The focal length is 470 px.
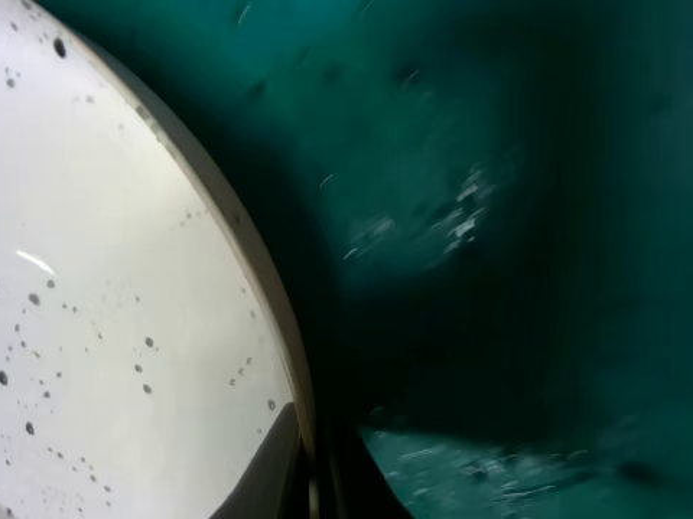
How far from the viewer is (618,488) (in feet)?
0.29

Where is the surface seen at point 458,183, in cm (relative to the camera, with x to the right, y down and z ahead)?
(1.9, -1.3, 8.2)

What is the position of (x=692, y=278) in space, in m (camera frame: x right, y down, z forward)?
(0.052, 0.003, 0.075)

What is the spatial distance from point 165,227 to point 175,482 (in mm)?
73

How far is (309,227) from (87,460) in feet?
0.35

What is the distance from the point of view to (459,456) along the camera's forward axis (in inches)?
3.81

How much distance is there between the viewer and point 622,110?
72 millimetres

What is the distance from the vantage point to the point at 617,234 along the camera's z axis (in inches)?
3.01

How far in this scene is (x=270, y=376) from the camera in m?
0.10

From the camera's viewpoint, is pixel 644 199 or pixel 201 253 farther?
pixel 201 253

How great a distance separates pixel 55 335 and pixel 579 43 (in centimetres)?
13.9

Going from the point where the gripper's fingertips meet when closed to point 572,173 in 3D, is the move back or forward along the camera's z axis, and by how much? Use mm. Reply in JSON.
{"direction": "back", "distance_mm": 18}

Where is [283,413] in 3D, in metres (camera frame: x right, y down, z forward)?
(-0.012, 0.028, 0.085)

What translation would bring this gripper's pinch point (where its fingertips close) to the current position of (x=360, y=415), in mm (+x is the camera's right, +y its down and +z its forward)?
(10, -1, 7)

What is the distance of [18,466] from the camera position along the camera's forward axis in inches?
5.70

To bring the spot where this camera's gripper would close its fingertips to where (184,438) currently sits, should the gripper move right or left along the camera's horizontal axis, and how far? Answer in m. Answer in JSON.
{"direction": "left", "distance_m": 0.035}

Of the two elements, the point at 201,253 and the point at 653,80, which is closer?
the point at 653,80

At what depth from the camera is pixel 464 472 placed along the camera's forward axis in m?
0.10

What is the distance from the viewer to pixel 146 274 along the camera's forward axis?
0.354 feet

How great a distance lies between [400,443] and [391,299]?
3.3cm

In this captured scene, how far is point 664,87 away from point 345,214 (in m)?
0.05

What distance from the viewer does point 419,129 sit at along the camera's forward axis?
0.08 m

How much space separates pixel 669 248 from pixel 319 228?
0.189 feet

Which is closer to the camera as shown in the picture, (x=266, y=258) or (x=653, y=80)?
(x=653, y=80)

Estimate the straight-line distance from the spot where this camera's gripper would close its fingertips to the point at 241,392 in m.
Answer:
0.02
